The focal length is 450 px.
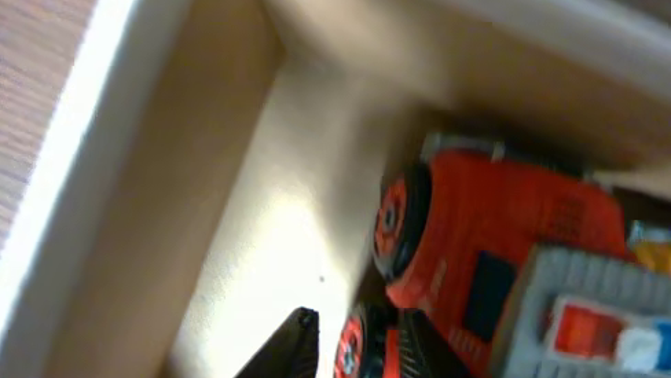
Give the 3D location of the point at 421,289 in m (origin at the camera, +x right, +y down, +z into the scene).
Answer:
(0.020, 0.023, 0.104)

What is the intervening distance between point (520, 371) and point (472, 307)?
0.017 m

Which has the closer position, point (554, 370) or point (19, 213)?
point (554, 370)

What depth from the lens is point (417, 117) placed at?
0.149m

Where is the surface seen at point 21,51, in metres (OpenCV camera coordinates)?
(-0.102, -0.045, 0.147)

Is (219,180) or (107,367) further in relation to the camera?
(219,180)

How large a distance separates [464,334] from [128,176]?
7.4 centimetres

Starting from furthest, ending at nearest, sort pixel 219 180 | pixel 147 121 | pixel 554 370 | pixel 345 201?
pixel 345 201, pixel 219 180, pixel 554 370, pixel 147 121

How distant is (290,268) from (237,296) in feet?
0.067

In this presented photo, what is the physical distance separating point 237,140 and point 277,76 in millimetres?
29

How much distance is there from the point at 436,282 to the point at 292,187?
0.065 metres

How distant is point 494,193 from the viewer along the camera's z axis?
0.340 ft

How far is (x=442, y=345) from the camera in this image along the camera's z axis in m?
0.078

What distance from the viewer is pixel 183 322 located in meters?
0.156

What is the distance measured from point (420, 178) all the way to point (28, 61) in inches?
5.18

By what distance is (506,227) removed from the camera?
102mm

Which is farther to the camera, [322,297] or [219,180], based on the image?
[322,297]

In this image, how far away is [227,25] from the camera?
0.080 metres

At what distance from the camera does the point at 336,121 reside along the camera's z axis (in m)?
0.149

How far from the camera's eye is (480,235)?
0.333 ft

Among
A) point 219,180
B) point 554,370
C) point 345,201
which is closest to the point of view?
point 554,370

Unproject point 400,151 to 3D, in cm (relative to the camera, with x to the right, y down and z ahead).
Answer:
(2.2, -1.3, 15.0)

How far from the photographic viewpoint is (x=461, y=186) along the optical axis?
0.346ft
